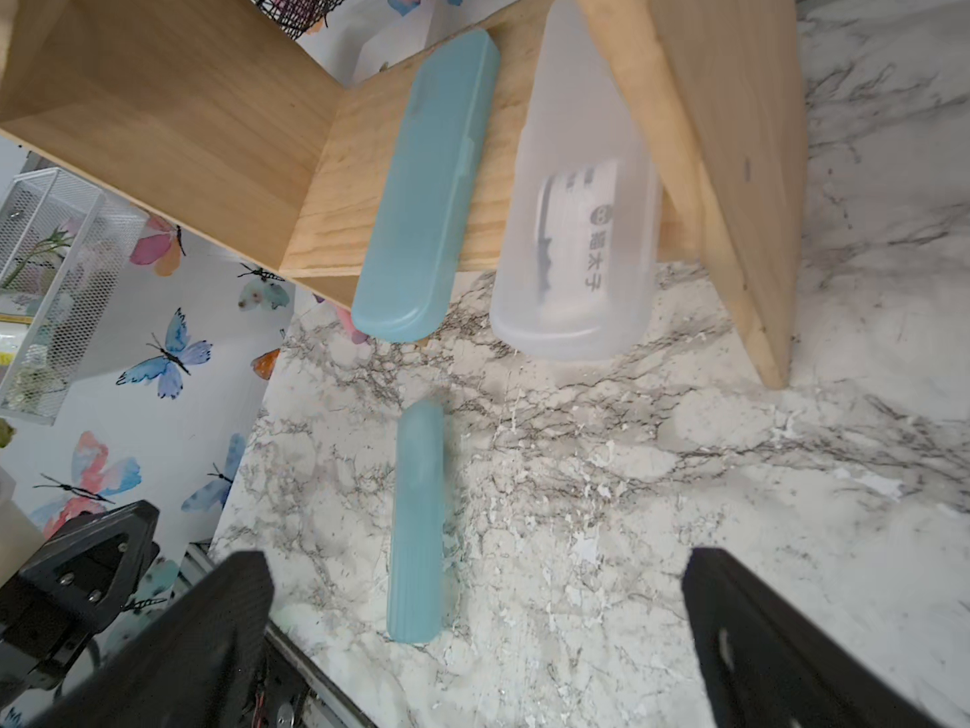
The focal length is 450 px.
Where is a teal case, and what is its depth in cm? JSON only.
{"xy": [418, 235], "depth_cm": 28.4}
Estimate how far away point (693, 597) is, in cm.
9.1
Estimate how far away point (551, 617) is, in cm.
37.7
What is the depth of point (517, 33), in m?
0.320
